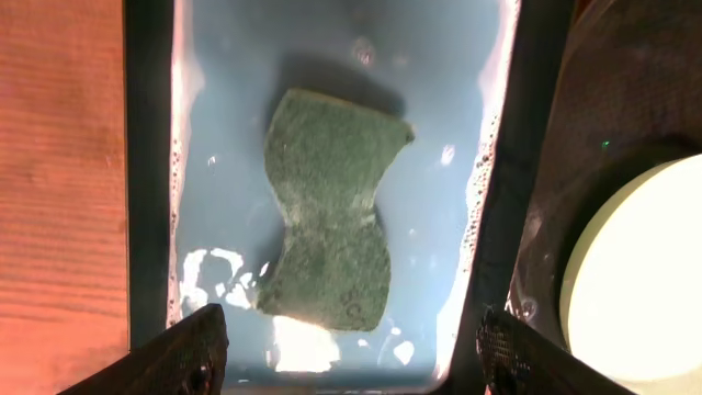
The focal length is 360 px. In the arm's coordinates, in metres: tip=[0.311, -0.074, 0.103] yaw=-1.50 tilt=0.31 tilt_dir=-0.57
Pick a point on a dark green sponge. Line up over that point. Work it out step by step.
Dark green sponge: pixel (335, 142)
Spot straight below the gripper: (319, 231)
Offset right in the image ≈ 0.007 m
Offset up in the image ≈ 0.044 m
Image right, in the arm's axes = (cos(yaw), sin(yaw)) = (cos(-1.50), sin(-1.50)) = (0.071, -0.997)
Image up, in the arm's axes = (-sin(yaw), cos(yaw)) = (0.997, 0.071)
Move = offset right × image right + offset up × image up = 0.007 × (0.071, -0.997) + 0.044 × (0.997, 0.071) = (0.044, -0.004) m
Goal = tip + move = (0.311, -0.074) + (0.044, -0.004) = (0.355, -0.078) m
Length of the move = √(0.044² + (-0.004)²) = 0.044 m
Lined up before moving (within 0.02 m)? 0.044 ≥ 0.02, so no
